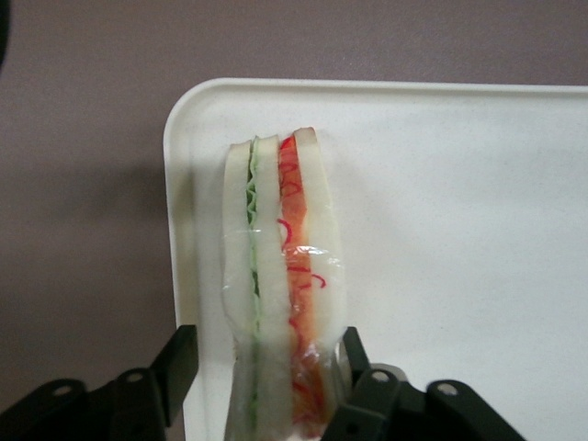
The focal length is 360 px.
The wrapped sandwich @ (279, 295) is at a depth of 136mm.
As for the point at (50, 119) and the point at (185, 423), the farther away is the point at (185, 423).
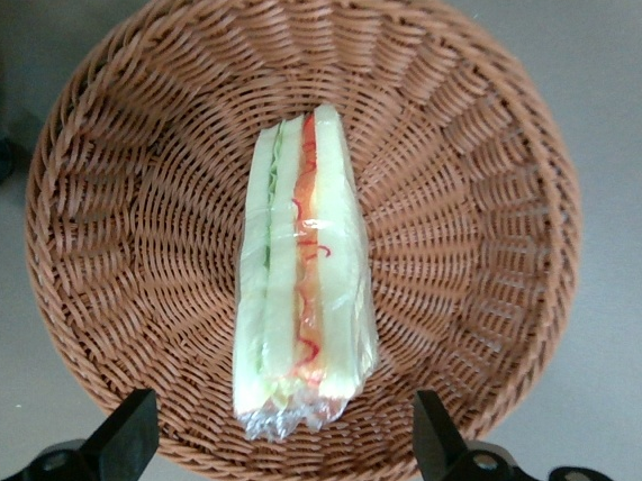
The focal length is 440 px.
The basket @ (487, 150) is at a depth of 235mm.
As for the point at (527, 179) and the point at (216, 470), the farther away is the point at (216, 470).
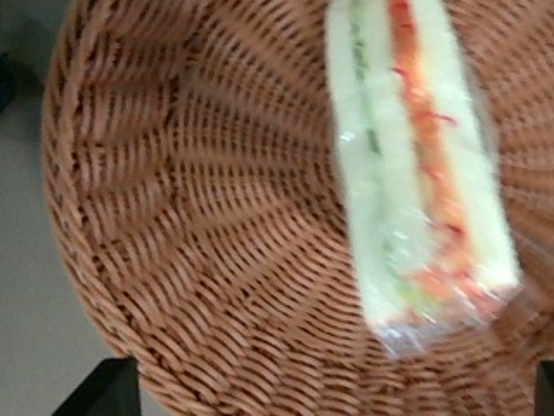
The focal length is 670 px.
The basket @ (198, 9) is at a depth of 305mm.
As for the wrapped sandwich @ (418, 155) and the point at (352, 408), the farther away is the point at (352, 408).
